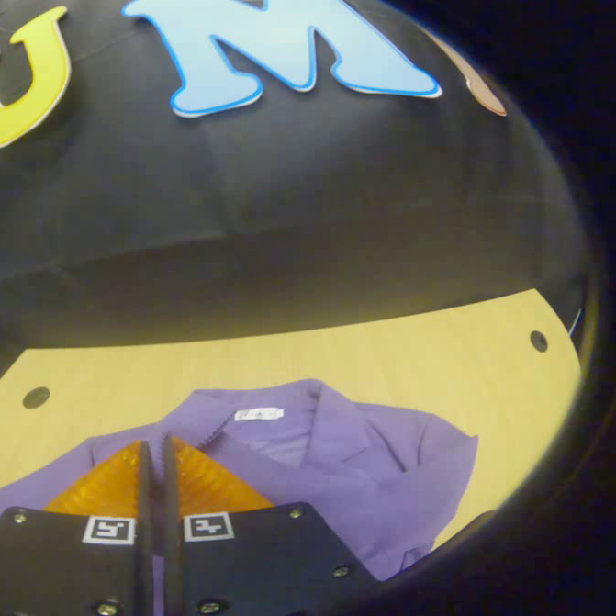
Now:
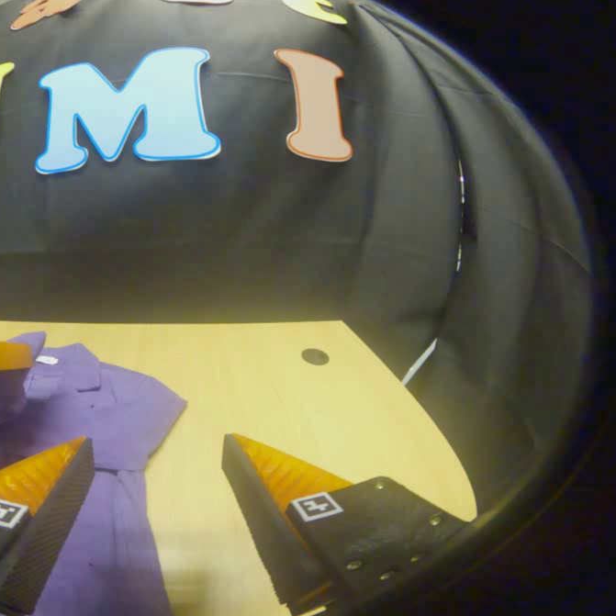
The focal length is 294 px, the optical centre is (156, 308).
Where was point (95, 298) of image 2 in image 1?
[310, 298]
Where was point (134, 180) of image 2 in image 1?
[349, 118]
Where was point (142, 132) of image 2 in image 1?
[334, 56]
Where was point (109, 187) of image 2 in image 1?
[313, 129]
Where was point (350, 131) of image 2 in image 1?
out of view
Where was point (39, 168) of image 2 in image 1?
[182, 110]
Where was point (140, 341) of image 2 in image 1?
[387, 357]
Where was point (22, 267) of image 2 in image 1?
[189, 264]
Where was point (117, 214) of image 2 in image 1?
[337, 169]
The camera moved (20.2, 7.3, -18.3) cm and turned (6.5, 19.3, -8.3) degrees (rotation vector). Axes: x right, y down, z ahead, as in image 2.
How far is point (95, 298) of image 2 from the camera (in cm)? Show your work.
Same point in image 1: (310, 298)
Lens distortion: too large to triangulate
Depth ≈ 60.0 cm
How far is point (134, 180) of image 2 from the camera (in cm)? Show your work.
Same point in image 1: (349, 118)
Lens distortion: too large to triangulate
Depth ≈ 47.8 cm
